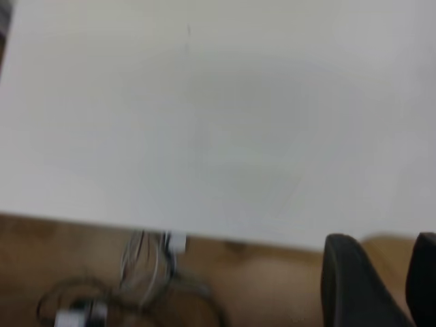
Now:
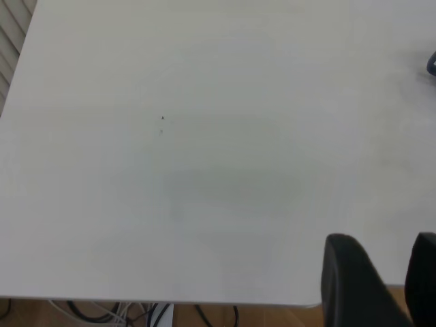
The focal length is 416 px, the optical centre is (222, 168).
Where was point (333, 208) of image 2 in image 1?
[367, 149]
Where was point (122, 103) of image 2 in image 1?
[146, 14]
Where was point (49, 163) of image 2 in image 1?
[68, 78]
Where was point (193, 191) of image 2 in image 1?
[218, 121]
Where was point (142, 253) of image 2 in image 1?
[164, 182]
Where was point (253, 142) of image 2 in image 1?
[288, 68]
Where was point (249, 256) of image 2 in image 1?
[273, 193]
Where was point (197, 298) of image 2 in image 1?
[218, 230]
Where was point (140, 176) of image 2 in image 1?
[164, 100]
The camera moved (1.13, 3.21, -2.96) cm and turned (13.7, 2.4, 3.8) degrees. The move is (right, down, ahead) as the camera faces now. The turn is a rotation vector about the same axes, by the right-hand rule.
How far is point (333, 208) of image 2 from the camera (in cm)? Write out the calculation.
Same point in image 1: (367, 149)
Lens distortion: small
Without the rotation = (367, 149) rotated by (-13.7, -2.4, -3.8) degrees = (351, 240)
Parallax in y = 240 - 208 = 32 px
Pixels from centre = 240 - 168 = 72 px
Depth = (focal length × move down - pixels from centre × move ahead) / parallax = (416 × 3.21 - 72 × (-2.96)) / 32 = (1335.36 - (-213.12)) / 32 = 1548.48 / 32 = 48.4 cm
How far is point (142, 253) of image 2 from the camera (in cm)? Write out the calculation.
Same point in image 1: (164, 182)
Lens distortion: small
Without the rotation = (164, 182) rotated by (-13.7, -2.4, -3.8) degrees = (148, 289)
Parallax in y = 289 - 253 = 36 px
Pixels from centre = 289 - 168 = 121 px
Depth = (focal length × move down - pixels from centre × move ahead) / parallax = (416 × 3.21 - 121 × (-2.96)) / 36 = (1335.36 - (-358.16)) / 36 = 1693.52 / 36 = 47.0 cm
